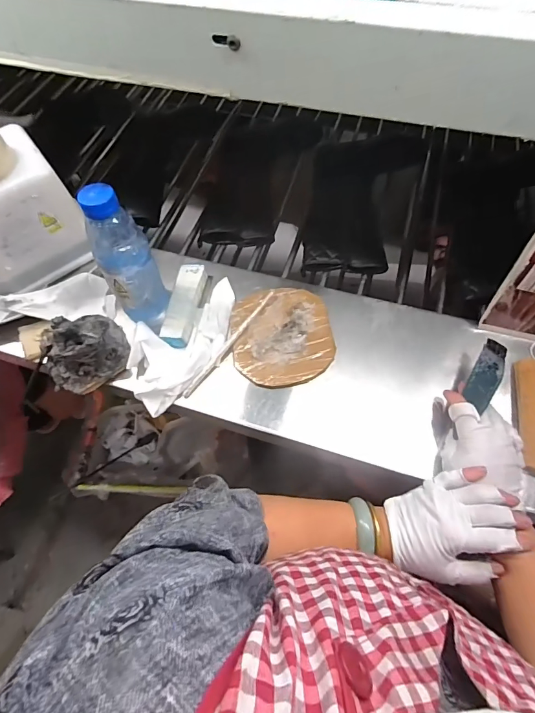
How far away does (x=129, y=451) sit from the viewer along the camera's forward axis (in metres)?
0.935

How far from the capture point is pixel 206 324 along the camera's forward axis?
56.7 cm

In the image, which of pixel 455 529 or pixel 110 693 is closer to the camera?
pixel 110 693

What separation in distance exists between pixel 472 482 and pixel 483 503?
0.022 metres

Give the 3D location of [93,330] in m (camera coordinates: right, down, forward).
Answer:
(-0.225, -0.035, 0.513)

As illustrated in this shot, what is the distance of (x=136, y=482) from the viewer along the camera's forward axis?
0.850m

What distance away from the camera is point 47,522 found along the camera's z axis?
1.247 m

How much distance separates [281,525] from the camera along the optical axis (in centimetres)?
40.1

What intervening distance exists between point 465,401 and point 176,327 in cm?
38.4

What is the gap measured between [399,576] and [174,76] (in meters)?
0.525

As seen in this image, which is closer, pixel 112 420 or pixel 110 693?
pixel 110 693

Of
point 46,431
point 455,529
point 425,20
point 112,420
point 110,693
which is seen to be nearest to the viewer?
point 110,693

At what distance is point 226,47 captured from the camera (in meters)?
0.354

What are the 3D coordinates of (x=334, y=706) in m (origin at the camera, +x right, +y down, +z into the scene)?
(0.030, 0.154, 0.184)

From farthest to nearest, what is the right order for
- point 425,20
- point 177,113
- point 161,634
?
1. point 177,113
2. point 425,20
3. point 161,634

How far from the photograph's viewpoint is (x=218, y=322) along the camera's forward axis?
1.838 ft

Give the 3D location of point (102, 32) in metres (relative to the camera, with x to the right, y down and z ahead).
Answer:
(-0.170, -0.334, 0.387)

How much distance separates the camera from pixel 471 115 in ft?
1.121

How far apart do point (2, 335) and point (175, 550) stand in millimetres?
483

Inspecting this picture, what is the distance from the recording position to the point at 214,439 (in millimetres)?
896

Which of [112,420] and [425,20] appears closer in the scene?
[425,20]

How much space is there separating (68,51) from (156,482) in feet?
2.459

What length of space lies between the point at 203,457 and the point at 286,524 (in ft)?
1.432
